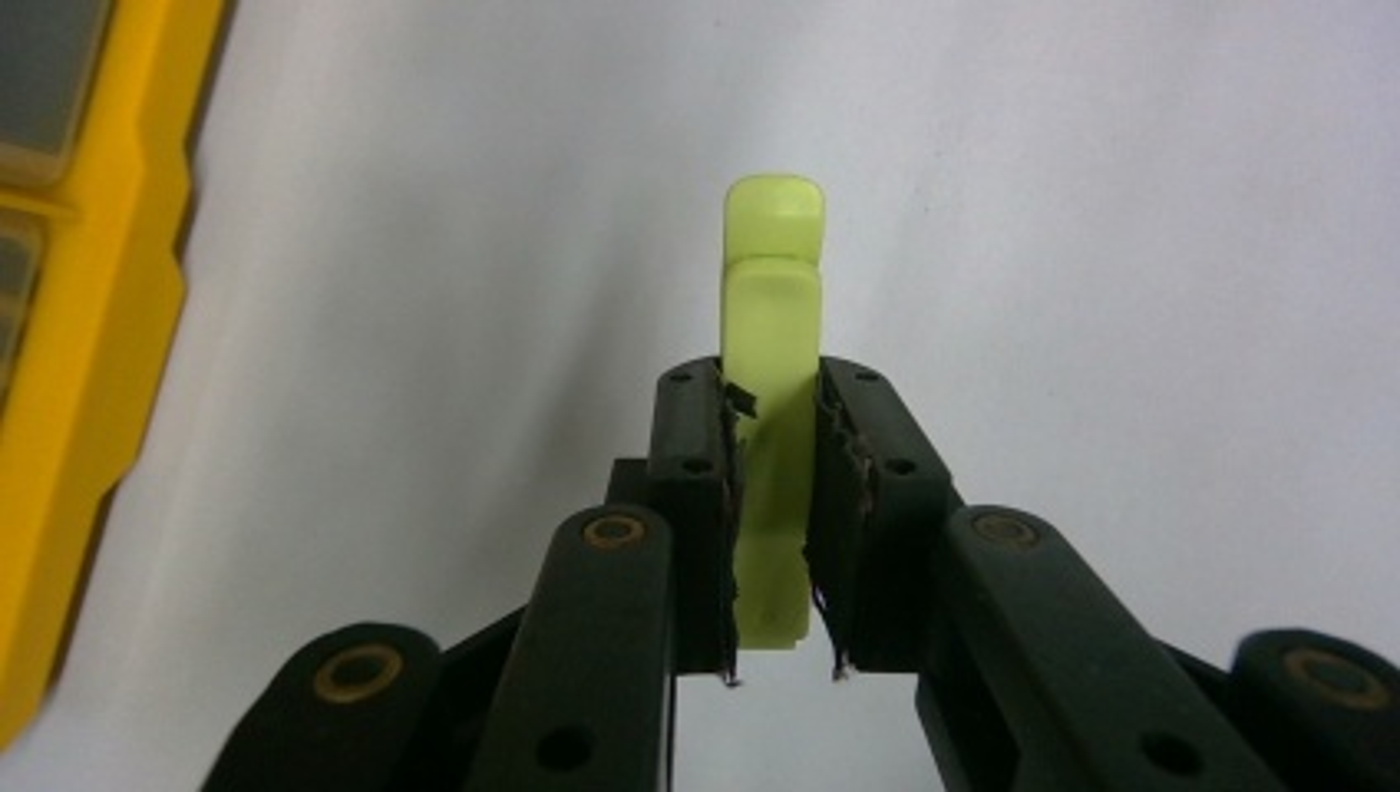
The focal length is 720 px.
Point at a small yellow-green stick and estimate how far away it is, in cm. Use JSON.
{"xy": [774, 212], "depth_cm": 8.0}
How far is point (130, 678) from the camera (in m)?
0.192
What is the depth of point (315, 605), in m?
0.189
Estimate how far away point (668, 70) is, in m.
0.176
